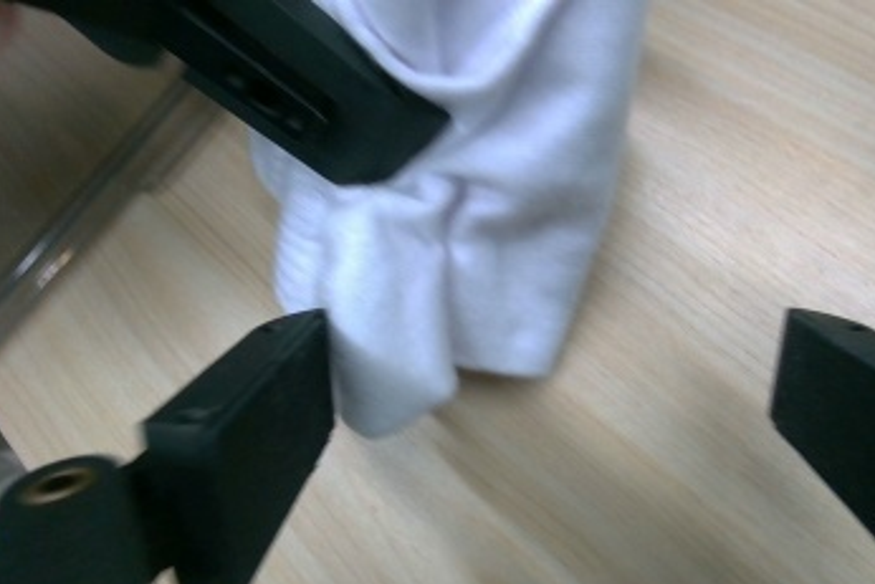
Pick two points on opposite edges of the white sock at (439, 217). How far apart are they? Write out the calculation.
Actual size ≈ 7.0 cm
Edges: (284, 217), (605, 217)
Size in the image = 605 − 284 = 321 px
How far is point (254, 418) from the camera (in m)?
0.067
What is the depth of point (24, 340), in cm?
15.6
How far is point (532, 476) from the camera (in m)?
0.120
